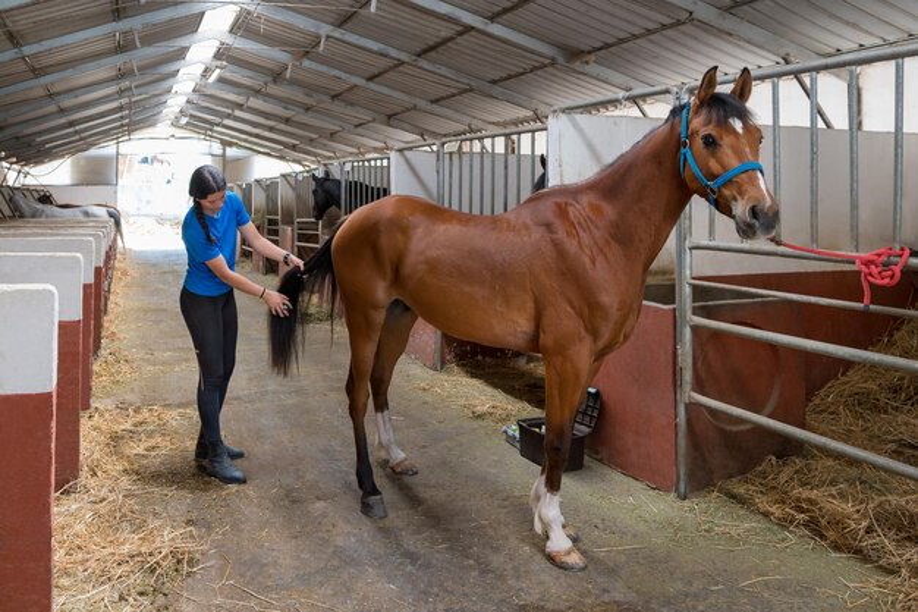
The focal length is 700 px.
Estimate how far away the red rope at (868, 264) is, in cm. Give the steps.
Opposite edges: (772, 242), (911, 250)
Physical size ≈ 39.1 cm
Size in the image = √((911 - 772)² + (250 - 242)²) = 139 px
Distance = focal length × physical size / size in the image = 700 × 39.1 / 139 = 196.9 cm
